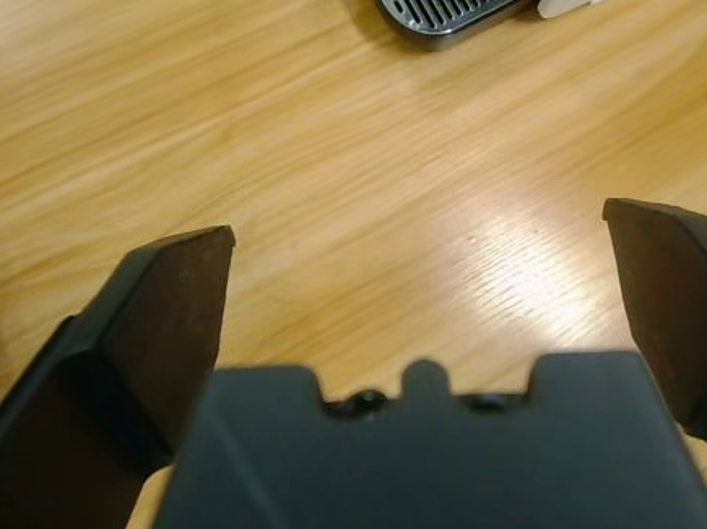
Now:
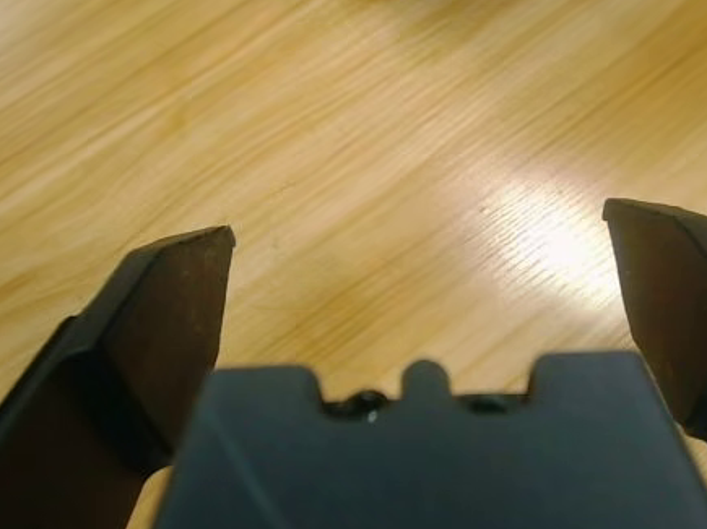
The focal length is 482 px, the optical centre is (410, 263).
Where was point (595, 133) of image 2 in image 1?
[568, 187]
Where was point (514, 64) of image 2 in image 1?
[507, 123]
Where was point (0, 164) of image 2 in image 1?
[70, 152]
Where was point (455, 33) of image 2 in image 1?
[463, 92]
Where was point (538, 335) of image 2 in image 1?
[507, 351]
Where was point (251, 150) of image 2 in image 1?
[283, 166]
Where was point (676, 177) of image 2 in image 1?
hidden
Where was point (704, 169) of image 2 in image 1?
hidden
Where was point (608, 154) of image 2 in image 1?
[577, 206]
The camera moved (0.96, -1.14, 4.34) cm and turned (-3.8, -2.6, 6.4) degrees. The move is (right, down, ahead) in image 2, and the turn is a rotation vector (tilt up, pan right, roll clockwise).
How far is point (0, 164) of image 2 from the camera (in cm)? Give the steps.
Match in image 1: (70, 152)
Lens distortion: small
Corrected for the turn = (70, 152) rotated by (3.8, 2.6, -6.4) degrees = (85, 159)
Disparity in x = 85 − 0 = 85 px
Pixels from centre = 85 − 410 = -325 px
Depth = (focal length × move right − pixels from centre × move ahead) ÷ disparity = (482 × 0.96 − (-325) × 4.34) ÷ 85 = (462.72 − (-1410.5)) ÷ 85 = 1873.22 ÷ 85 = 22.0 cm
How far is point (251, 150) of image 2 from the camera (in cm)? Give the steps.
Match in image 1: (283, 166)
Lens distortion: small
Corrected for the turn = (283, 166) rotated by (3.8, 2.6, -6.4) degrees = (293, 147)
Disparity in x = 293 − 251 = 42 px
Pixels from centre = 293 − 410 = -117 px
Depth = (focal length × move right − pixels from centre × move ahead) ÷ disparity = (482 × 0.96 − (-117) × 4.34) ÷ 42 = (462.72 − (-507.78)) ÷ 42 = 970.5 ÷ 42 = 23.1 cm
